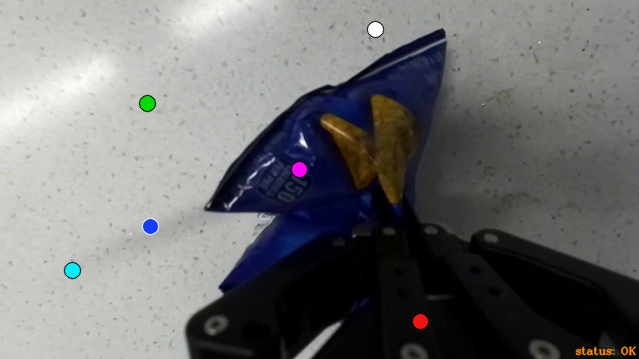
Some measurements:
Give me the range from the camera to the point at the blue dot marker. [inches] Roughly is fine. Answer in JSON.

{"estimate_in": 9}

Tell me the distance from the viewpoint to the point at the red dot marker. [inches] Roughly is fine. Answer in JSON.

{"estimate_in": 3}

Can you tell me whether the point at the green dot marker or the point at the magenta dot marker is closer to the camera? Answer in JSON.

{"estimate": "point at the magenta dot marker"}

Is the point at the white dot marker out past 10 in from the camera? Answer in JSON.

{"estimate": false}

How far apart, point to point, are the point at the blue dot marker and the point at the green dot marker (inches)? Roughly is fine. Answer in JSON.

{"estimate_in": 3}

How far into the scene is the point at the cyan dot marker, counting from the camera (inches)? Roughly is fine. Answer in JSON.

{"estimate_in": 10}

